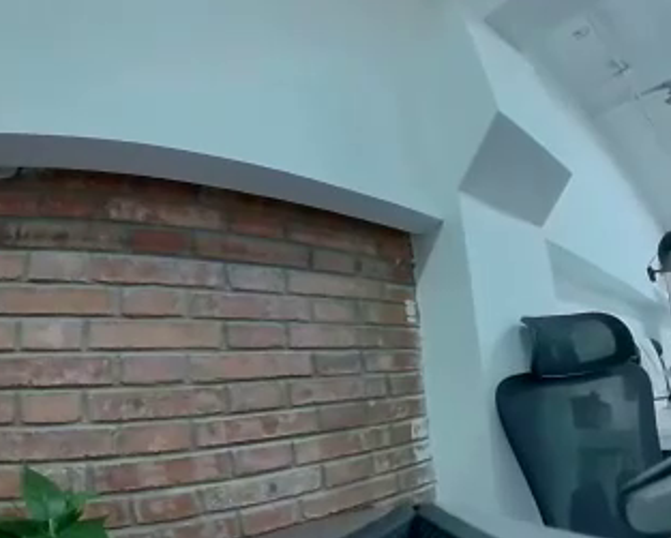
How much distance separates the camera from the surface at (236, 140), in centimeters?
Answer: Estimated at 59.1 cm.
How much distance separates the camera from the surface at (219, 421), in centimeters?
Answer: Estimated at 53.9 cm.
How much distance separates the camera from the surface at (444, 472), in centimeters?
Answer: Estimated at 64.1 cm.
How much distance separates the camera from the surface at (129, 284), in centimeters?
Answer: Estimated at 55.6 cm.
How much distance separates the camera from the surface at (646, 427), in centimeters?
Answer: Estimated at 51.6 cm.
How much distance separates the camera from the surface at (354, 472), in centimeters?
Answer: Estimated at 60.1 cm.
